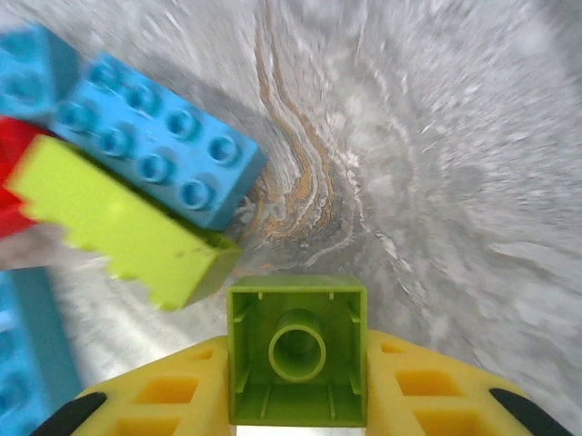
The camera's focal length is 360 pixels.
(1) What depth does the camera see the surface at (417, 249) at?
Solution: 4.8 in.
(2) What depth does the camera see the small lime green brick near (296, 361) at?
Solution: 3.4 in.
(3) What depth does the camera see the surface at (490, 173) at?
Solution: 4.8 in.
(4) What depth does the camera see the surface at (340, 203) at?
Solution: 5.0 in.
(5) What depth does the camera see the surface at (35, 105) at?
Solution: 4.7 in.
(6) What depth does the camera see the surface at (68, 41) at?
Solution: 5.5 in.
